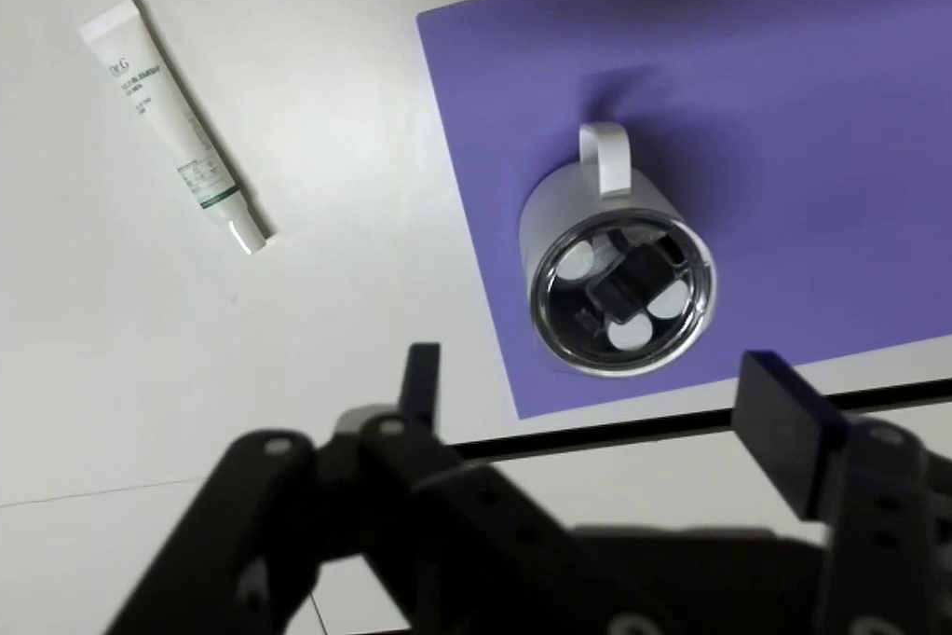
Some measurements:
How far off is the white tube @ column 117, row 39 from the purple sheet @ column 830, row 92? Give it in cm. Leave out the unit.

37.4

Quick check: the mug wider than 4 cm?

Yes.

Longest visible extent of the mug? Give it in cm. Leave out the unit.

12.0

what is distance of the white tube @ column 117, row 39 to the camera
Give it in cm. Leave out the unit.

35.0

